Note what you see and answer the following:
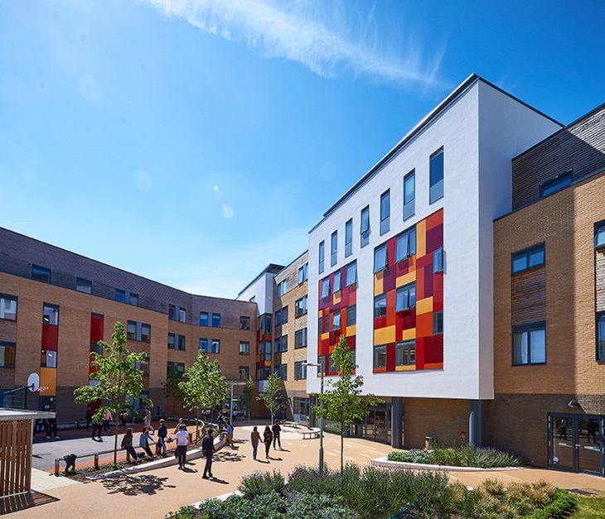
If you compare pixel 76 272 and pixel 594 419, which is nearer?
pixel 594 419

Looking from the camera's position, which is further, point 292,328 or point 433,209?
point 292,328

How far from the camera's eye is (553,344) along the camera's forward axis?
2069 cm

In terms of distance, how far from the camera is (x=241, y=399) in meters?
51.7

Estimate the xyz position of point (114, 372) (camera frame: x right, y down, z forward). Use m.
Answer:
(-7.94, 4.80, 22.23)

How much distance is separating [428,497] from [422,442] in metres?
16.3

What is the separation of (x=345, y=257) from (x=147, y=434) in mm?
19352

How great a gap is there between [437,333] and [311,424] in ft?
68.2

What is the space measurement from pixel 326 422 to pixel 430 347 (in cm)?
1757

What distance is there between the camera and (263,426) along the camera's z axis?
4325 cm

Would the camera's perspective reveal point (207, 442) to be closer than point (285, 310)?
Yes

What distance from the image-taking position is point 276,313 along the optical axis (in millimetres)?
55781

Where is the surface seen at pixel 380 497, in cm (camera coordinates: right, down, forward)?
(210, 638, 1411)

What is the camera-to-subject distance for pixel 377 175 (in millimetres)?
34156

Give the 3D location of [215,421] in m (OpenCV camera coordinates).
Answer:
(-7.72, 14.34, 46.41)

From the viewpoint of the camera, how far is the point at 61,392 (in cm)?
3566

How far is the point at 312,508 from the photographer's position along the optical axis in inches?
515

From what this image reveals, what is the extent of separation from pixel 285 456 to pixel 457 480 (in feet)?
39.0

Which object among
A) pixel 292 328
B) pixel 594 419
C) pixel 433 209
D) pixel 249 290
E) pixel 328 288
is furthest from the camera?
pixel 249 290

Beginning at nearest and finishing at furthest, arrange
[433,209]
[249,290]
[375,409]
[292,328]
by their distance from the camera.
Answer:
[433,209]
[375,409]
[292,328]
[249,290]

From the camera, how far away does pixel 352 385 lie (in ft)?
62.5

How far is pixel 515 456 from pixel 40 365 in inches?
1120

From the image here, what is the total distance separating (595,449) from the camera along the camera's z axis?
63.2 feet
